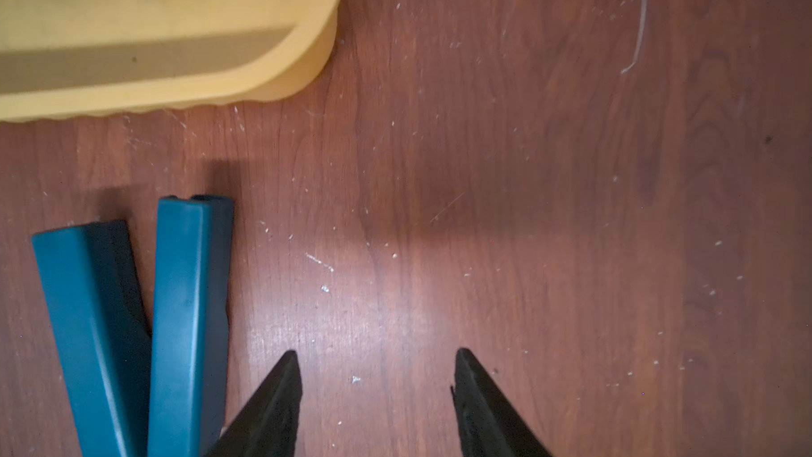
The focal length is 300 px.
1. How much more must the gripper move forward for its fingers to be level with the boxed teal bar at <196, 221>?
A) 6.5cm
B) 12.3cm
A
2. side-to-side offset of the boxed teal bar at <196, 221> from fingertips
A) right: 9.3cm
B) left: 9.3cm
B
